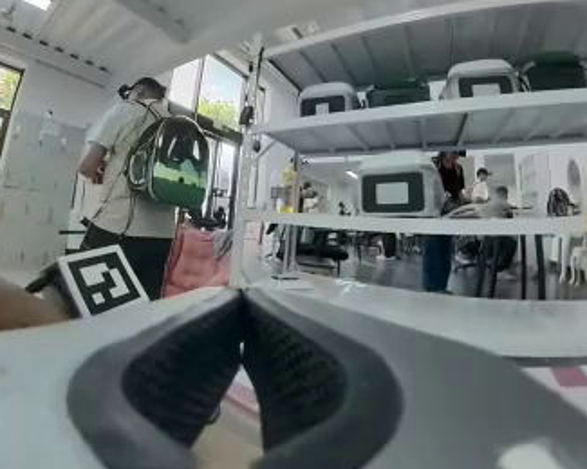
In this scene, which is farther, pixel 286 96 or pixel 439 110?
pixel 286 96

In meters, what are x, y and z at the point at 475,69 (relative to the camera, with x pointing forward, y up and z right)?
(1.003, 0.676, 0.867)

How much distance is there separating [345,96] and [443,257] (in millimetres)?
2418

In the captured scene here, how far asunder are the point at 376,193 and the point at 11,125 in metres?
3.993

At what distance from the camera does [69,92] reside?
2.955 meters

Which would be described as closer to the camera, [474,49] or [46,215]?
[474,49]

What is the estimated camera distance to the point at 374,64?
141.0cm

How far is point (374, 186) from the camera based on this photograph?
112.9cm

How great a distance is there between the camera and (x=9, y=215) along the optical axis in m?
2.336

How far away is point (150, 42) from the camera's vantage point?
261.1 cm

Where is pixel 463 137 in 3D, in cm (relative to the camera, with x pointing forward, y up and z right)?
(133.4, 46.2, 93.5)

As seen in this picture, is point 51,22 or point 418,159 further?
point 51,22

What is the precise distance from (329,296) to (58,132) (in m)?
3.815

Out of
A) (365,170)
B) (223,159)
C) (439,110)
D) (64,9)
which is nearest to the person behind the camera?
(439,110)

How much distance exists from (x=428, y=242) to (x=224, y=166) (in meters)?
5.138

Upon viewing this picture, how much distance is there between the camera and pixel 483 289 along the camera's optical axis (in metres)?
2.519

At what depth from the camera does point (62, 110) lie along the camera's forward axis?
2.945 m

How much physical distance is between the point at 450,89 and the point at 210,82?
20.001 ft

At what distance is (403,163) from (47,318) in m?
1.152

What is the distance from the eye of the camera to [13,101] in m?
2.420

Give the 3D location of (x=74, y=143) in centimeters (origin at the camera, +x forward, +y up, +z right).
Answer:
(287.3, 109.7, -300.0)

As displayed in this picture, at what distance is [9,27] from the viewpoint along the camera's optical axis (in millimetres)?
1726

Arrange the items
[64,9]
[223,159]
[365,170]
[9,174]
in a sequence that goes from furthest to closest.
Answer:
1. [223,159]
2. [9,174]
3. [64,9]
4. [365,170]
